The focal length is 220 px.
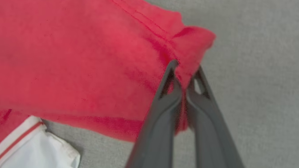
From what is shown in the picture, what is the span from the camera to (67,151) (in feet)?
0.78

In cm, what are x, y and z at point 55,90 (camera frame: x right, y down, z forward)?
(-9.1, 0.6, 23.0)

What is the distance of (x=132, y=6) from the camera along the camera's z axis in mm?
210

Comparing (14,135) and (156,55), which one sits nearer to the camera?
(156,55)

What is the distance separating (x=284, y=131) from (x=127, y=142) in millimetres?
164

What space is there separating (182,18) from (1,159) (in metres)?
0.23

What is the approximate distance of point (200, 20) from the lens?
0.21 meters

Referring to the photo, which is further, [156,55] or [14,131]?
[14,131]

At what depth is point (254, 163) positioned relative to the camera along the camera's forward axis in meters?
0.23

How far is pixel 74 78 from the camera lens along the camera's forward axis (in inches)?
8.97

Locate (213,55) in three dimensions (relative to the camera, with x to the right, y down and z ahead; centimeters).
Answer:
(6.5, -2.8, 21.5)

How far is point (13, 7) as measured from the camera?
0.738ft

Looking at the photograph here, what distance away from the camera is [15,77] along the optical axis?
0.23m

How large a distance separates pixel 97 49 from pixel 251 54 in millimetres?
157

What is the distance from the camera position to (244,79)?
216mm

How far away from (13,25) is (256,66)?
0.816ft

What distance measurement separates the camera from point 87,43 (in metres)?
0.22

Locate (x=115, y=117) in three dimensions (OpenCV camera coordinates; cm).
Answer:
(-3.3, 3.3, 23.0)

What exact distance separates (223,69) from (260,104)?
5.5 cm

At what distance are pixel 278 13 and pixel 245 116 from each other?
0.376 feet
